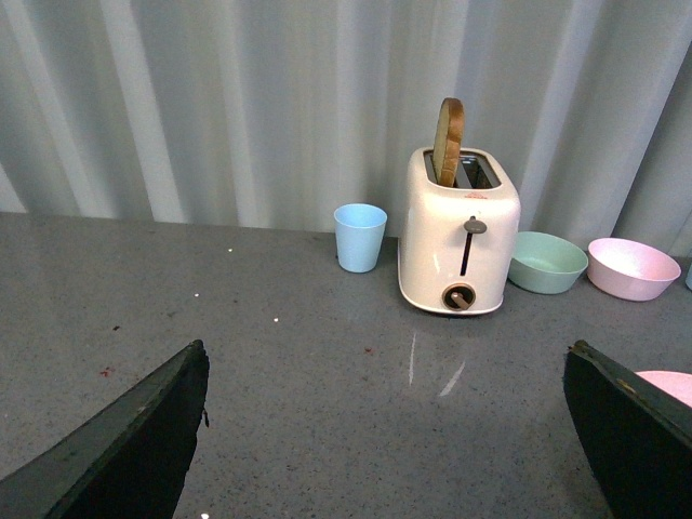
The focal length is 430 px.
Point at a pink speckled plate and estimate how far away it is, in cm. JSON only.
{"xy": [674, 383], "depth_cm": 44.0}
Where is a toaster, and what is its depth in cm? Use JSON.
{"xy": [457, 238], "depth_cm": 49.5}
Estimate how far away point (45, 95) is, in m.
0.66
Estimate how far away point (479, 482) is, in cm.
37.1
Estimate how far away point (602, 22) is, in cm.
58.0
